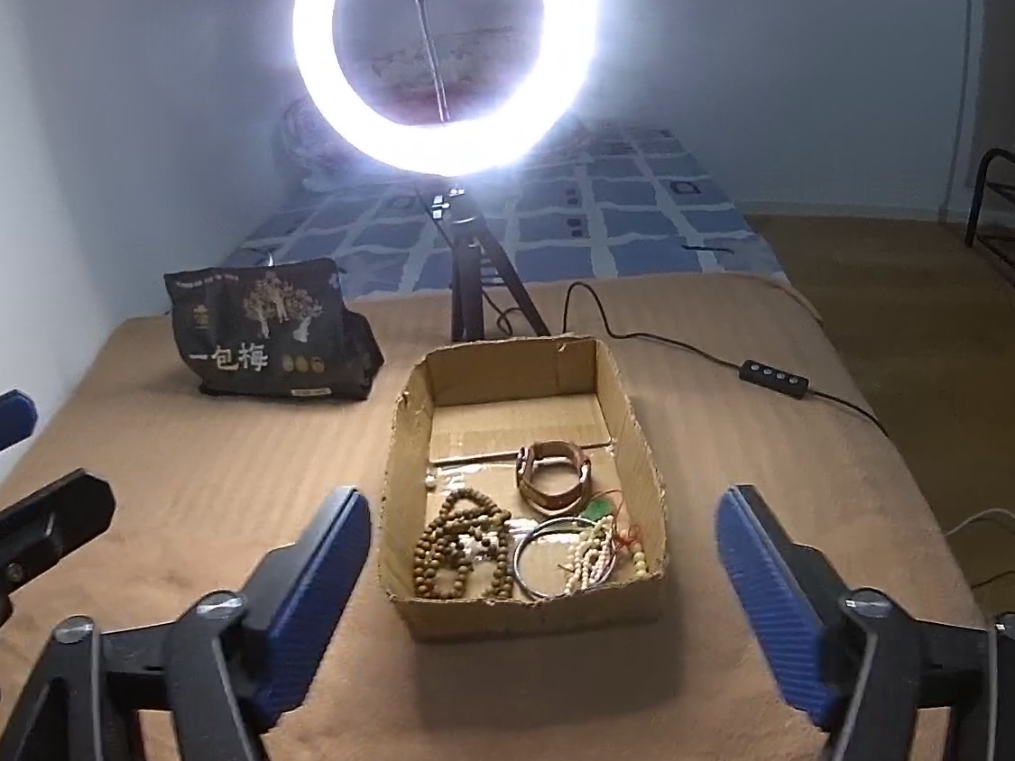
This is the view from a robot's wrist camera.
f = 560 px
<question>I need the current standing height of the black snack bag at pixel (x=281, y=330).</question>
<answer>5.3 in</answer>
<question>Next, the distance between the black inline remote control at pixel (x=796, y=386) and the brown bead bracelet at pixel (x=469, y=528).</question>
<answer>12.9 in</answer>
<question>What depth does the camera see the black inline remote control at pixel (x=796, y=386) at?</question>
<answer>19.2 in</answer>
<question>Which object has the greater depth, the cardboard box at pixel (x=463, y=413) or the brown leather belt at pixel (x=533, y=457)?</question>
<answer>the cardboard box</answer>
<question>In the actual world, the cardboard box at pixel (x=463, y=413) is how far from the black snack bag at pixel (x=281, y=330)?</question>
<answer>8.1 in</answer>
